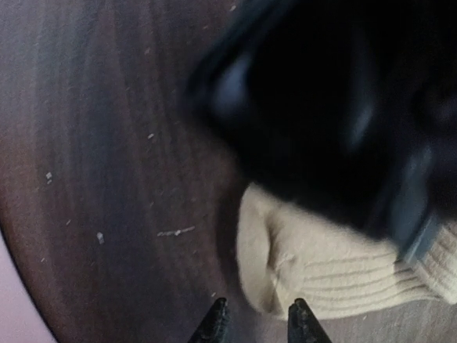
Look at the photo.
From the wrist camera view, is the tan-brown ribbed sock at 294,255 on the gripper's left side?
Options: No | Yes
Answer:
No
